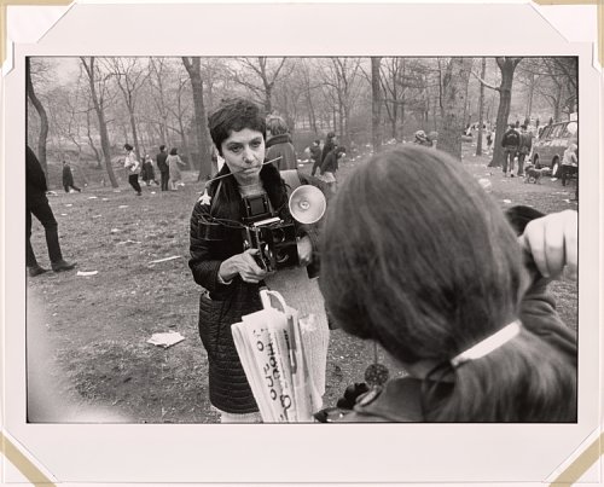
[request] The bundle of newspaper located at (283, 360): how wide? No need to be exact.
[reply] 0.3m.
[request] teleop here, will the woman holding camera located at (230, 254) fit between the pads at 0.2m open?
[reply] No.
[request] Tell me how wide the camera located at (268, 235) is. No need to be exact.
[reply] 0.2m.
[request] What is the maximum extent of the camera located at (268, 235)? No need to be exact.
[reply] 0.3m.
